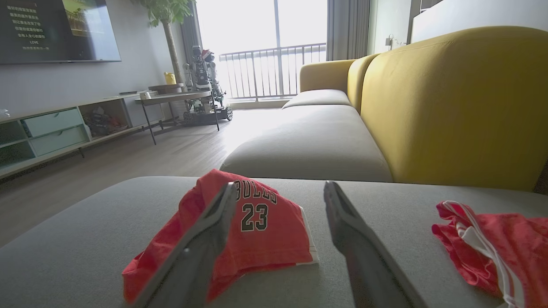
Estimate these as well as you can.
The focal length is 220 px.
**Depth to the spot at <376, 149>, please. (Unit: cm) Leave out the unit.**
73.7

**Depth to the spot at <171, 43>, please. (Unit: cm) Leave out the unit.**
297.5

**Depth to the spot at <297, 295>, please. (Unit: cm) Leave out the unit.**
23.8

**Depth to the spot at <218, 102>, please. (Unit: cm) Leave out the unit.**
300.5

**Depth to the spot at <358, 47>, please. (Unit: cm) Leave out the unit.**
304.3

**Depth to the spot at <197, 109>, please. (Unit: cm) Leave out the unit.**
306.2

